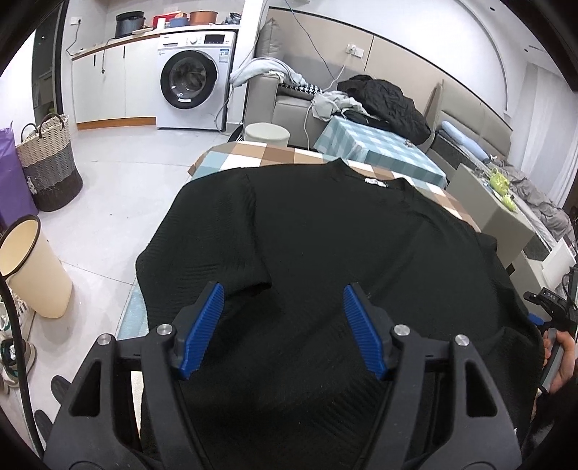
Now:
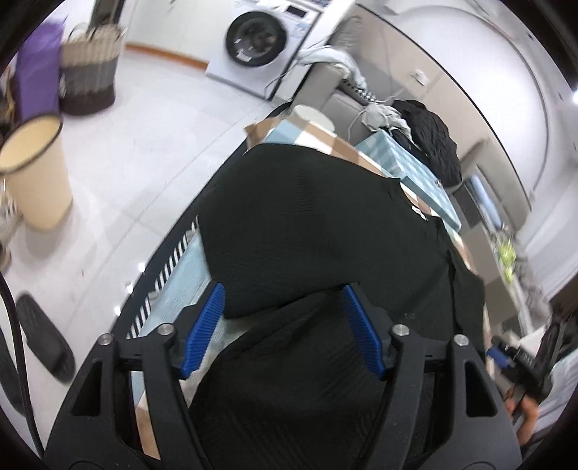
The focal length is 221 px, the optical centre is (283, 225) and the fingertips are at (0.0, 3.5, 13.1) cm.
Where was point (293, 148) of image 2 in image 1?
[217, 175]
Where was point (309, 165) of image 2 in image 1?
[232, 186]
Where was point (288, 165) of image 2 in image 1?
[210, 193]
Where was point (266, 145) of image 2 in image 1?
[191, 183]
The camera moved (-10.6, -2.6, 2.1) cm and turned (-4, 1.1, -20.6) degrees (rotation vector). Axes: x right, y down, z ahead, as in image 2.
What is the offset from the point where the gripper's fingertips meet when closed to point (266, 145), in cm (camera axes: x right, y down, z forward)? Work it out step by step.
Same point in image 1: (191, 183)
Lens distortion: too large to triangulate
Estimated depth ≈ 33.2 cm
Right of the camera ≈ -2.6 cm
Down from the camera ≈ -12.6 cm
Offset = (right, down, depth) − fingertips = (-2.6, -12.6, 33.2) − (0.0, 3.5, 13.1) = (-2.6, -16.1, 20.1) cm
Between the fingers? no
